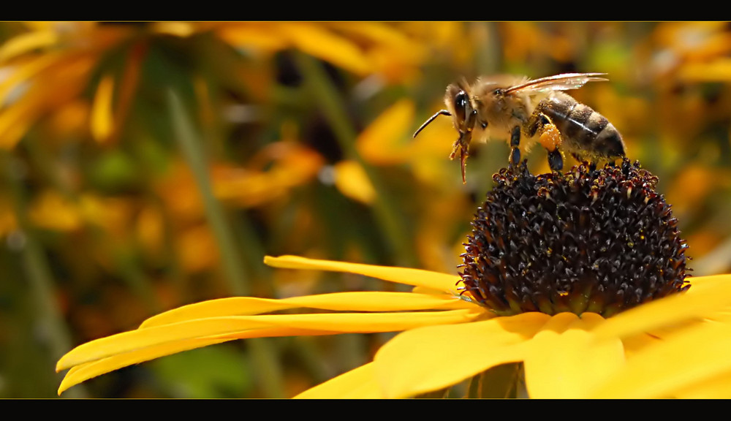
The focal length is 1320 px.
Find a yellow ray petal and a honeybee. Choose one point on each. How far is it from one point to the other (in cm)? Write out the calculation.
Yellow ray petal: pixel (258, 321), depth: about 8.2 cm
Honeybee: pixel (531, 117), depth: about 10.4 cm
Difference in the image plane: about 2.4 cm
Depth difference = 10.4 - 8.2 = 2.2 cm
Distance = sqrt(difference in the image plane^2 + depth difference^2) = sqrt(2.4^2 + 2.2^2) = 3.3 cm
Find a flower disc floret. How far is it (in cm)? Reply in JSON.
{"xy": [574, 243], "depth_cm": 9.5}
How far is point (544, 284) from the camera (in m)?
0.093
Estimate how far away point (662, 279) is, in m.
0.095
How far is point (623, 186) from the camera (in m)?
0.099
